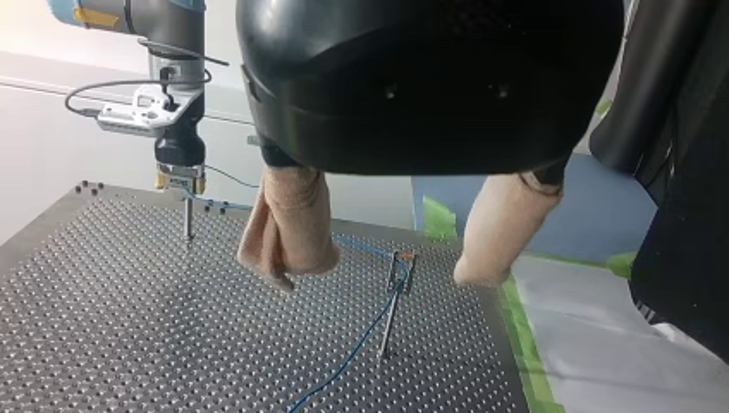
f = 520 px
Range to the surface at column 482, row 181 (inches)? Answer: 53.8 inches
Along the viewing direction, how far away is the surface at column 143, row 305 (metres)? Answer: 0.742 metres
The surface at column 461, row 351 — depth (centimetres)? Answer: 77.8 centimetres
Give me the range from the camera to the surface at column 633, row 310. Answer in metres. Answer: 1.003 metres
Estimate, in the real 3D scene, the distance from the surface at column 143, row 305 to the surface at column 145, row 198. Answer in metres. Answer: 0.335 metres
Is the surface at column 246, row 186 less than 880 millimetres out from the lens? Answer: no
